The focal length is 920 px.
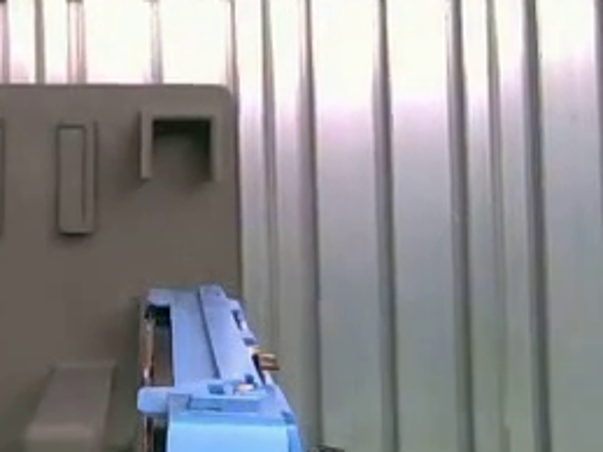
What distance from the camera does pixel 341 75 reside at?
485 mm

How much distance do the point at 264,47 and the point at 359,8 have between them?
0.178ft

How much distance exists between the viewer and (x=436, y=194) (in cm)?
49.8

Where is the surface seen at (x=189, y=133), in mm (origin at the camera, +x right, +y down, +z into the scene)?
(-57, -47, 465)

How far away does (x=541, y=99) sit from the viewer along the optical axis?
0.502 meters

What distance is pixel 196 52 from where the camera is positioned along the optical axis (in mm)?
472

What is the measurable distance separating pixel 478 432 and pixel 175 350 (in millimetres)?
348

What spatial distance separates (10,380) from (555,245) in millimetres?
291

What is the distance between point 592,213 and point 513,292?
0.193 ft

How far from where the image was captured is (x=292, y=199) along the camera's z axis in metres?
0.486

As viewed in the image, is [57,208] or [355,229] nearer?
[57,208]

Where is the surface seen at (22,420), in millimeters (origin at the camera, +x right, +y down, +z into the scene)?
(-142, 99, 466)

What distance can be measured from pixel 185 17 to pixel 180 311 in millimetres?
278

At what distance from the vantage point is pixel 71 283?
1.515 feet

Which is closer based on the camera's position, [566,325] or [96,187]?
[96,187]

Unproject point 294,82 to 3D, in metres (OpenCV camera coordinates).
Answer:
(-0.004, -0.075, 0.482)

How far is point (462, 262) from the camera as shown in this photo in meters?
0.503

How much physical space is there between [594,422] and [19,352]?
301mm

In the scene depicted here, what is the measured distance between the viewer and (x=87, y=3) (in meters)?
0.460

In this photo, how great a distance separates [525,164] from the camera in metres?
0.504
